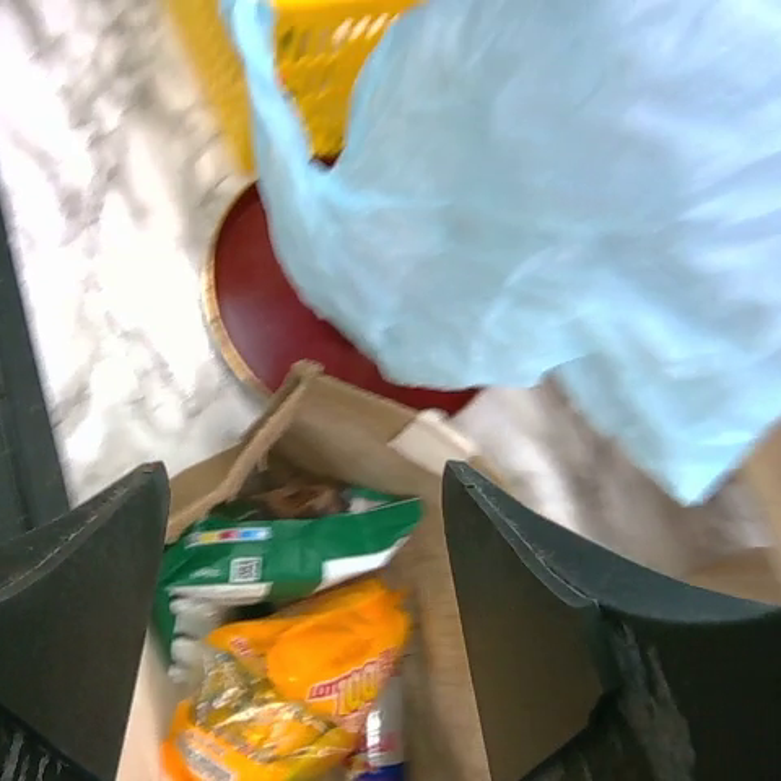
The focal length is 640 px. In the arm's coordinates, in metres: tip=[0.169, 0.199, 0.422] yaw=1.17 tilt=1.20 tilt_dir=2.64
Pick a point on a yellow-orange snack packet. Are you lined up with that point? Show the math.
Yellow-orange snack packet: at (290, 687)
Spot straight below the gripper: (219, 556)
Offset right in the picture ≈ 0.048 m
Offset up in the picture ≈ -0.075 m
Picture right, in the arm's axes = (cos(yaw), sin(yaw)) = (cos(1.17), sin(1.17)) = (0.390, 0.921)
Picture up, in the arm's axes = (-sin(yaw), cos(yaw)) = (-0.921, 0.390)
Move = offset right · picture right + offset up · picture up = 0.048 · (0.390, 0.921) + (-0.075) · (-0.921, 0.390) = (0.088, 0.015) m
New position = tip + move = (0.169, 0.199) + (0.088, 0.015) = (0.257, 0.214) m
Distance to move = √(0.088² + 0.015²) = 0.089 m
Lined up (within 0.02 m)? 0.089 ≥ 0.02, so no
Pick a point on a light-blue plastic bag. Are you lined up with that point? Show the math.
Light-blue plastic bag: at (591, 191)
Spot straight below the gripper: (219, 556)
Offset right in the picture ≈ 0.120 m
Offset up in the picture ≈ 0.124 m
Picture right, in the arm's axes = (cos(yaw), sin(yaw)) = (cos(1.17), sin(1.17)) = (0.390, 0.921)
Picture up, in the arm's axes = (-sin(yaw), cos(yaw)) = (-0.921, 0.390)
Move = offset right · picture right + offset up · picture up = 0.120 · (0.390, 0.921) + 0.124 · (-0.921, 0.390) = (-0.067, 0.159) m
New position = tip + move = (0.169, 0.199) + (-0.067, 0.159) = (0.102, 0.358) m
Distance to move = √((-0.067)² + 0.159²) = 0.173 m
Lined up (within 0.02 m)? 0.173 ≥ 0.02, so no
